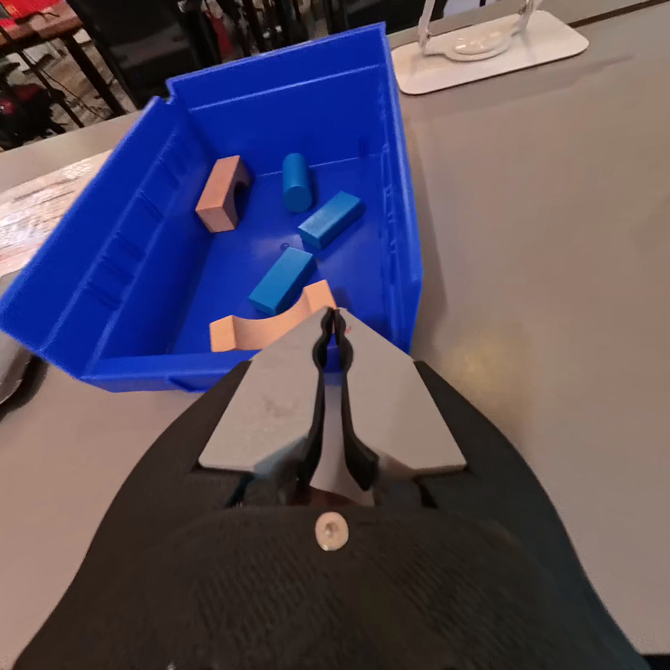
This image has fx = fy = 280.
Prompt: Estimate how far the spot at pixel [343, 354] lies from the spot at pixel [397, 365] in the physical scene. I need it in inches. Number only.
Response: 1.0

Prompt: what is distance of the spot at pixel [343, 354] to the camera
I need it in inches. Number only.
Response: 4.5

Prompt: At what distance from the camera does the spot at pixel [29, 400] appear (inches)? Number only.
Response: 9.7

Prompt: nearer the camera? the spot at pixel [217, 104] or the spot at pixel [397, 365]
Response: spot at pixel [397, 365]

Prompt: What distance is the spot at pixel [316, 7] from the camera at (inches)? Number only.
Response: 118.9

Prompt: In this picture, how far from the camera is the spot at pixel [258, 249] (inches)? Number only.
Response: 11.1

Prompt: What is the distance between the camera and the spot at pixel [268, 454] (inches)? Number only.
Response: 2.6

